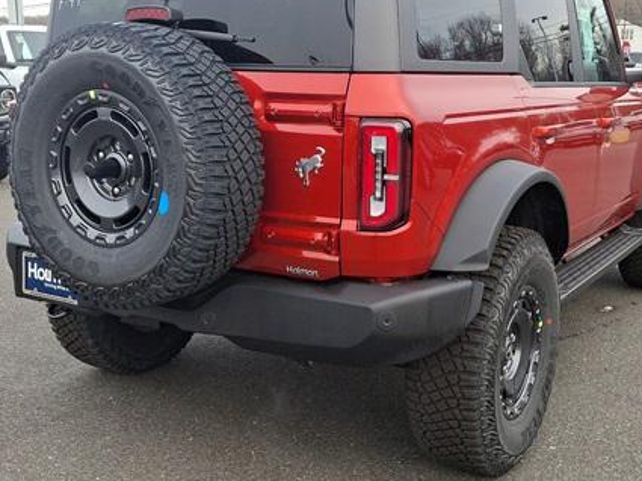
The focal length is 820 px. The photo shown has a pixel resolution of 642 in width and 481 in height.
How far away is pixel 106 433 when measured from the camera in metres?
3.38

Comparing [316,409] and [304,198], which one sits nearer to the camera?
[304,198]

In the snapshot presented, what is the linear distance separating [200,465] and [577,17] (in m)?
2.98

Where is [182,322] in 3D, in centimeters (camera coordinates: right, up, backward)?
(-48, -28, -287)

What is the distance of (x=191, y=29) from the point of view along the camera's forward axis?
2.94m

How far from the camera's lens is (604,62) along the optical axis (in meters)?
4.62

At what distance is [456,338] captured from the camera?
282 cm

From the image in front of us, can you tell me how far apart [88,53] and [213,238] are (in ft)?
2.32

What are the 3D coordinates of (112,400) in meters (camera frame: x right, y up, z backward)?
(-0.93, -0.71, -3.69)

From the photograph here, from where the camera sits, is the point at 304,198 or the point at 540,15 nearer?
the point at 304,198

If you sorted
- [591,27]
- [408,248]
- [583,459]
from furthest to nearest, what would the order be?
[591,27]
[583,459]
[408,248]

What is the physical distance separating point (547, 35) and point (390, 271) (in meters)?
1.84

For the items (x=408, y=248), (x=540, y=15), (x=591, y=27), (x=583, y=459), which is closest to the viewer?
(x=408, y=248)

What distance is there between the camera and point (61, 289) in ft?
10.2

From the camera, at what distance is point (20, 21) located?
1725 cm

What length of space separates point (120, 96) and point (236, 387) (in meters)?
1.72

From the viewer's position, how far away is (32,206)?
2.79 metres

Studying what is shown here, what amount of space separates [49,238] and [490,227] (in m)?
1.49

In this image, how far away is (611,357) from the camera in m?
4.33

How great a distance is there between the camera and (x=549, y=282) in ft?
10.6

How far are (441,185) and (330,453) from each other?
121 cm

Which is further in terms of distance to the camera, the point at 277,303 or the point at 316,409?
the point at 316,409

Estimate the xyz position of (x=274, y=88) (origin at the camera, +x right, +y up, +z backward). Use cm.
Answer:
(-15, 50, -267)
